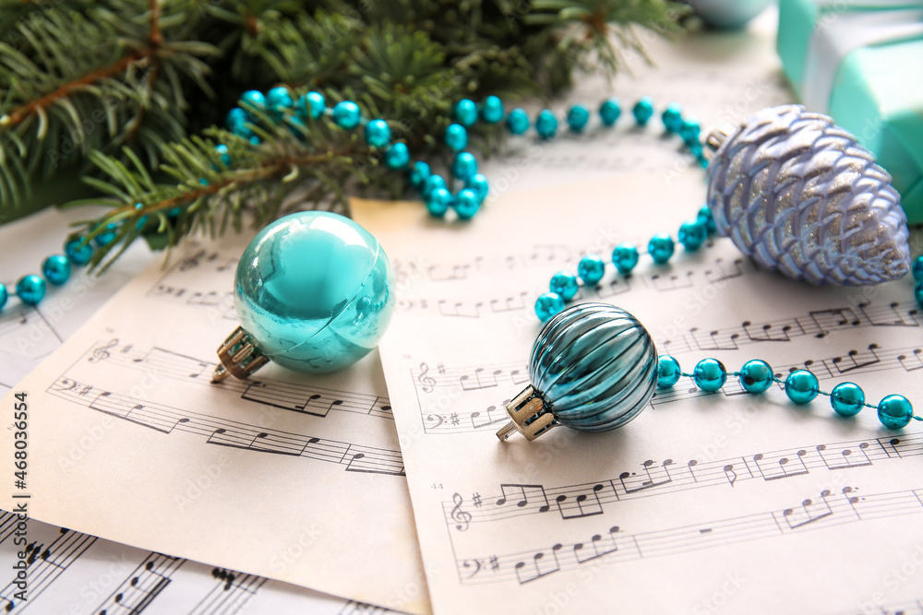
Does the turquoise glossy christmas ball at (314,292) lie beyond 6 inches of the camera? yes
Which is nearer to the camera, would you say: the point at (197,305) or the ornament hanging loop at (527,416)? the ornament hanging loop at (527,416)
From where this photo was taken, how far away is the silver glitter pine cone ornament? 11.0 inches
